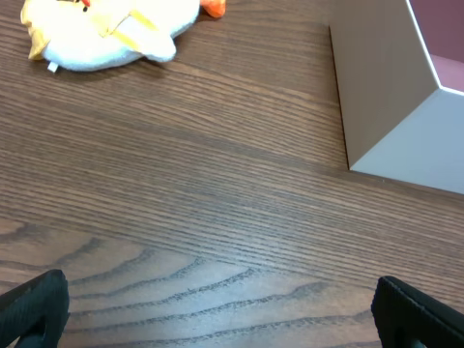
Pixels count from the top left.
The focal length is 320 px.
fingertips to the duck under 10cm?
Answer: No
